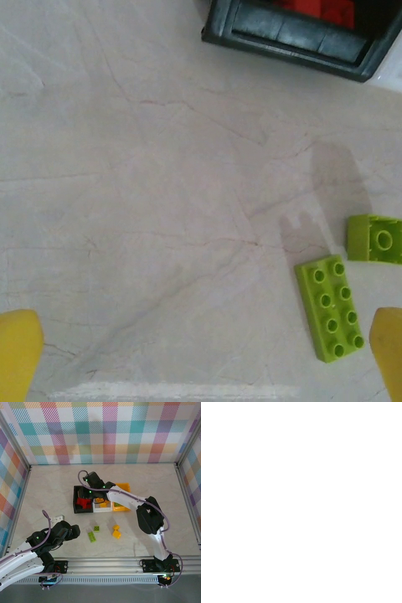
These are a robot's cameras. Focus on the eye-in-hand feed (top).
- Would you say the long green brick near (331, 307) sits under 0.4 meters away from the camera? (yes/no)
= yes
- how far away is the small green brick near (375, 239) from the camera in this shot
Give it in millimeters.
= 215
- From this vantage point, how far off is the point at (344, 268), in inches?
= 8.4
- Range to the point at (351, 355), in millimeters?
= 221
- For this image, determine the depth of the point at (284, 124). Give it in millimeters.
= 231
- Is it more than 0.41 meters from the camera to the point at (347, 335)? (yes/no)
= no
